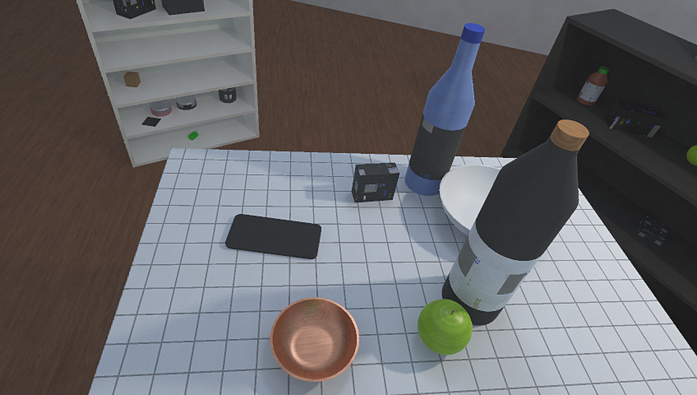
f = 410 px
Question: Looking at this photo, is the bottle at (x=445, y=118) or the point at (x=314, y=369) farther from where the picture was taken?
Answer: bottle at (x=445, y=118)

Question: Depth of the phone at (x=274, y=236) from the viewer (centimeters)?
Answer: 64.6

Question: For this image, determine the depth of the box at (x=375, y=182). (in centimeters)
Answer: 70.3

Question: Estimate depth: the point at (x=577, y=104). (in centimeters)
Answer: 145.7

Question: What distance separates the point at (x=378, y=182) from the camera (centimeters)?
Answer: 70.5

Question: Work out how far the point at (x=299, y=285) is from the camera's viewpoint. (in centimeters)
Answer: 59.7

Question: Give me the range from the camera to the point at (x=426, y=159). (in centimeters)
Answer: 71.1

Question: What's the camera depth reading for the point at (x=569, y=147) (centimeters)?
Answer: 39.5

